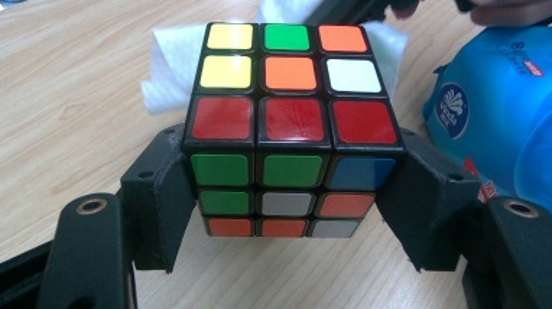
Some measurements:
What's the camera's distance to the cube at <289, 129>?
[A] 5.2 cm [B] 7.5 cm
B
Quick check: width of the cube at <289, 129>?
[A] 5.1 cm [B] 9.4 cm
A
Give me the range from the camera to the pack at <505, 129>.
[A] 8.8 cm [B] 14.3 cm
B
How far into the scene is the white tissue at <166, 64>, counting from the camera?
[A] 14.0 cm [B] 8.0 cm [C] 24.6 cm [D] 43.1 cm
A
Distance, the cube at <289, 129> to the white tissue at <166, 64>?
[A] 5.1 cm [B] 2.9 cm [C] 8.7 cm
C
